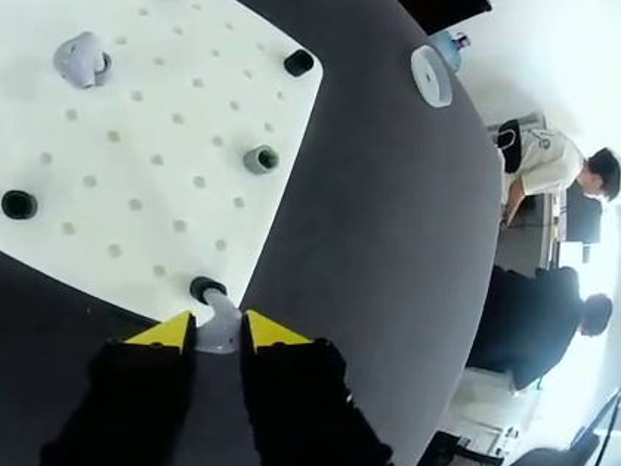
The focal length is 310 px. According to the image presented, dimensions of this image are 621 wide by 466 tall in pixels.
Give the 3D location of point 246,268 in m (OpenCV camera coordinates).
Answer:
(-0.028, 0.016, 0.138)

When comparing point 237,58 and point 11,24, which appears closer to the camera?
point 11,24

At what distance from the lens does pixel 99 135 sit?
9.4cm

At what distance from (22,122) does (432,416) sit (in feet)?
1.472

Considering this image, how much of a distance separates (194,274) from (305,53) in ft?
0.397

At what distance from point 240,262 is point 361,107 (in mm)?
134

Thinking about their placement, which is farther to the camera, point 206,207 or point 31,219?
point 206,207

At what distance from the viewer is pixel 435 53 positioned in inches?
10.41

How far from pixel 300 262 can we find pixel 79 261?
10.8cm

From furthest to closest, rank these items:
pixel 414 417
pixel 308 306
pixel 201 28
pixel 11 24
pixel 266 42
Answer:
pixel 414 417, pixel 308 306, pixel 266 42, pixel 201 28, pixel 11 24

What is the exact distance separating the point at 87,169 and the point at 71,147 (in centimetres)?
1.1

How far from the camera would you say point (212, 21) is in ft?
0.400

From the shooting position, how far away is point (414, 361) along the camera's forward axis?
0.259 metres

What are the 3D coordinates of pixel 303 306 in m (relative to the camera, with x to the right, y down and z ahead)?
(-0.003, 0.040, 0.169)

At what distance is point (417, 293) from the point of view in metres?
0.249

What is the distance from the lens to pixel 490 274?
0.394 meters

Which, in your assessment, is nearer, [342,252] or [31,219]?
[31,219]

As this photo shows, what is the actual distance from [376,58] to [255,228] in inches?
6.76

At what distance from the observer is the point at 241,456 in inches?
5.87

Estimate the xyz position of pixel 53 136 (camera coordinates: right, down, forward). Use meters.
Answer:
(-0.092, -0.035, 0.082)

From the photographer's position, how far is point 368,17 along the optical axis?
0.215 m

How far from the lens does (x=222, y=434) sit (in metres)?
0.140

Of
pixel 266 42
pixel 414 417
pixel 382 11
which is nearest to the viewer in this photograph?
pixel 266 42
